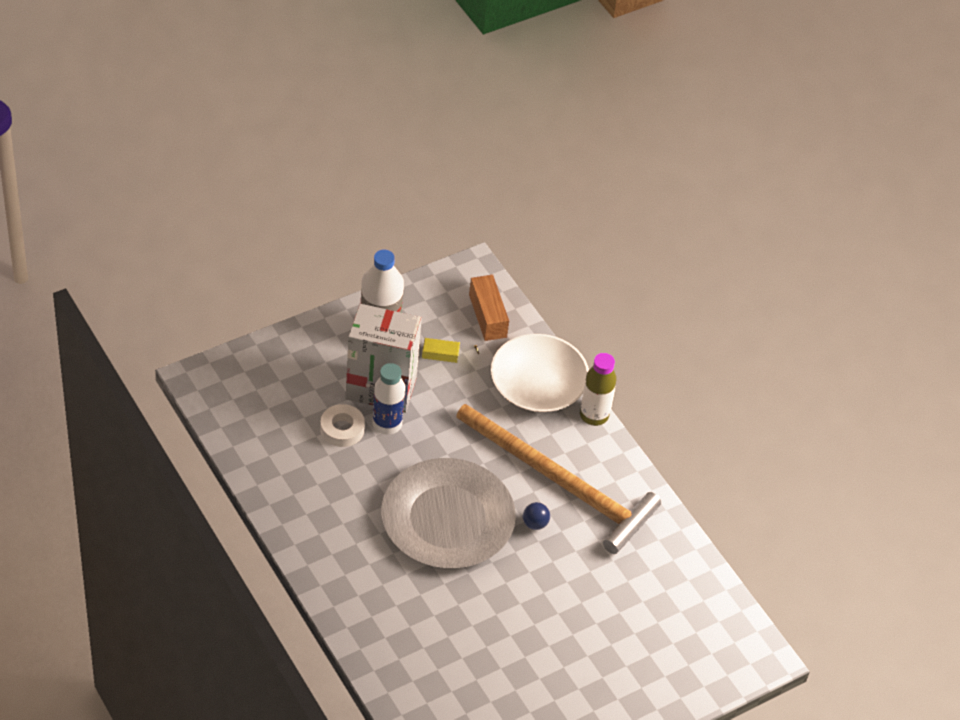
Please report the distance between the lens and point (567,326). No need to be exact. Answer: approximately 4.6 m
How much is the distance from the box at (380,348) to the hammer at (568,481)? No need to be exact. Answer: approximately 0.3 m
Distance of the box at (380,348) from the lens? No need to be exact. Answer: approximately 3.3 m
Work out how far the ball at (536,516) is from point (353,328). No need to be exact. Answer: approximately 0.4 m
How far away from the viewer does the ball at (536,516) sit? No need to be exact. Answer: approximately 3.2 m
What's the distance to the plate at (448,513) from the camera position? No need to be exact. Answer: approximately 3.3 m
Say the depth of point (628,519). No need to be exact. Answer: approximately 3.3 m
